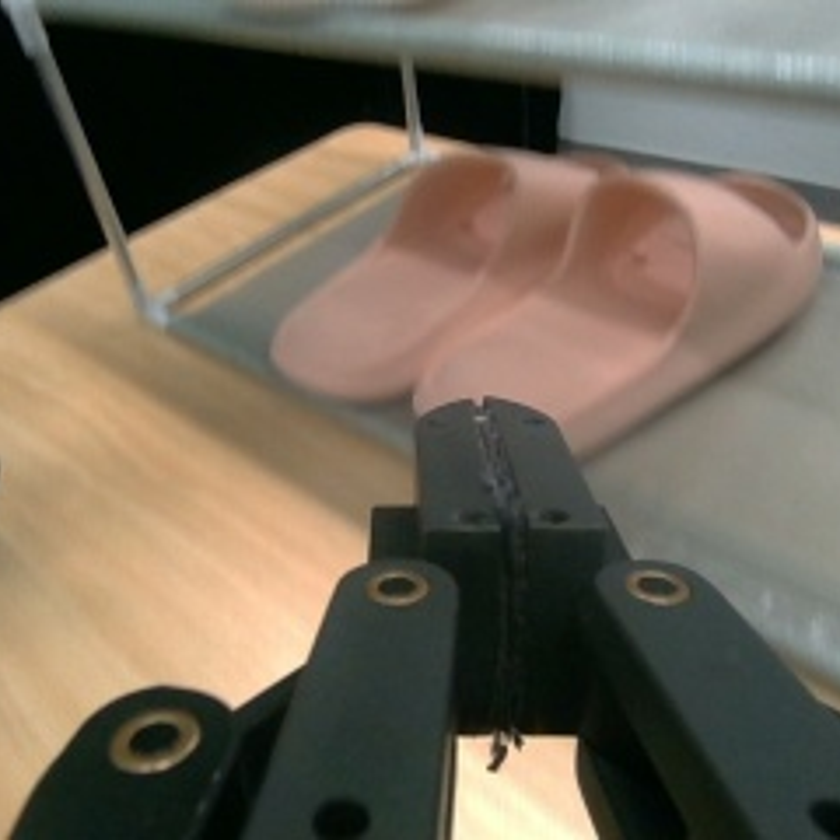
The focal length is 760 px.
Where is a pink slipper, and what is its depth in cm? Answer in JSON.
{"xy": [470, 246], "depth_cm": 42.8}
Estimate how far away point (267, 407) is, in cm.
40.1
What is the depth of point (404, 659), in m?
0.062
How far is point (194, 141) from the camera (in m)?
1.283
